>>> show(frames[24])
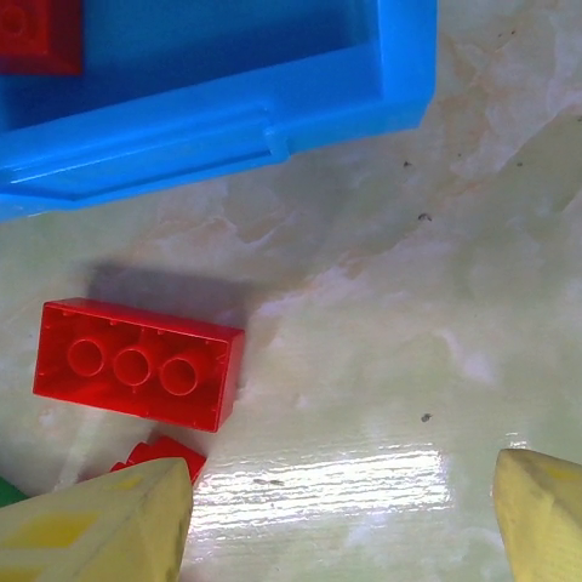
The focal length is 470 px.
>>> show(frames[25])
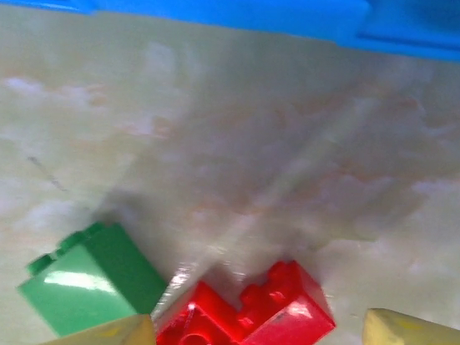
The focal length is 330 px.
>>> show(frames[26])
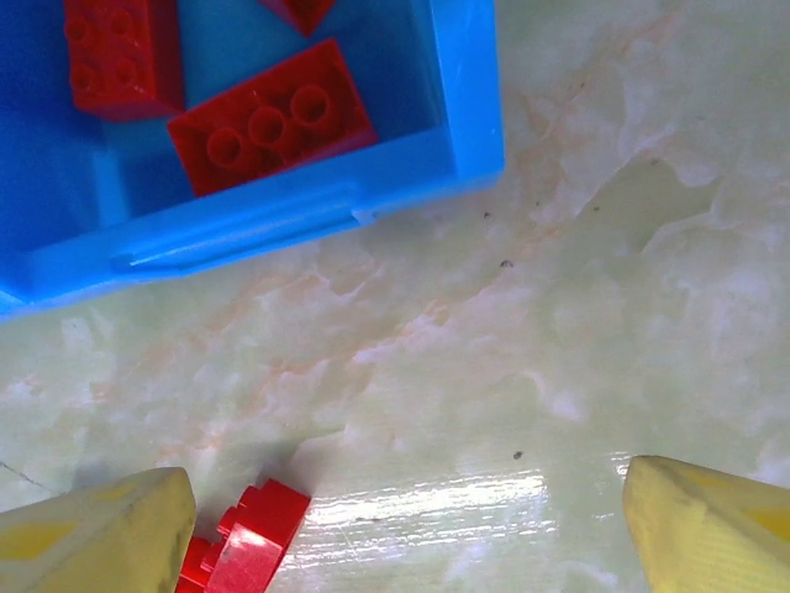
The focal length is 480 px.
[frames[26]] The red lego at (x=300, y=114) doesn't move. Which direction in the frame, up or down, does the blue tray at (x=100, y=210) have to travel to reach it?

up

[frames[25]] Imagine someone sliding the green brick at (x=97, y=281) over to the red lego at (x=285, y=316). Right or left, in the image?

right

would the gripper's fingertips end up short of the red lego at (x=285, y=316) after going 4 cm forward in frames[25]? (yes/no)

No.

